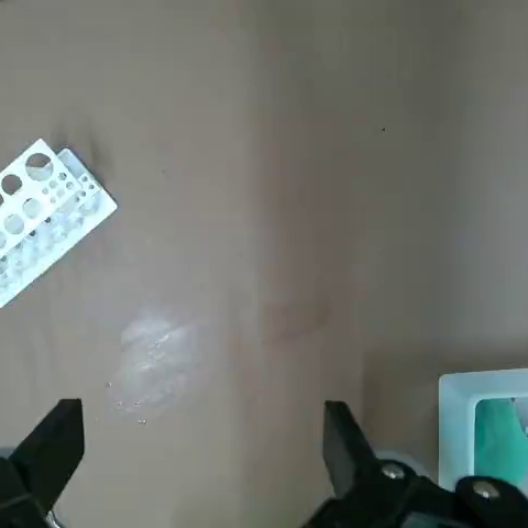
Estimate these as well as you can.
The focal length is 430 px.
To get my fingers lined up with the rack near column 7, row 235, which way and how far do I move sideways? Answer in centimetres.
left by 24.9 centimeters

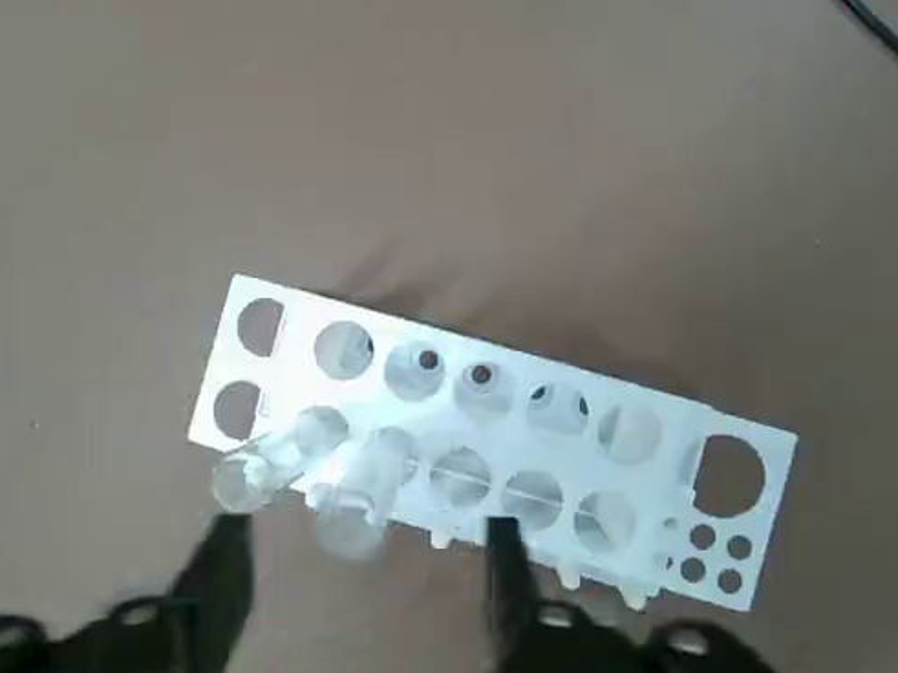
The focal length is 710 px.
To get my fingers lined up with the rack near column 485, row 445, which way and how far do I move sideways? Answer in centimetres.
right by 3.6 centimeters

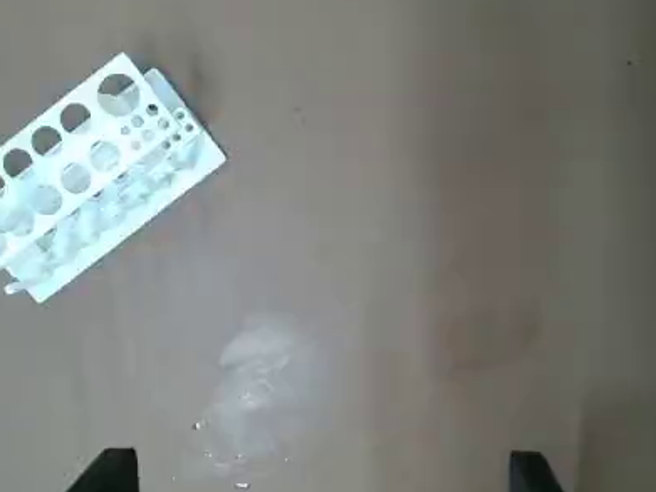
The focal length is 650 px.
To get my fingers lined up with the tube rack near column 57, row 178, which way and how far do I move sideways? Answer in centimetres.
left by 22.7 centimeters

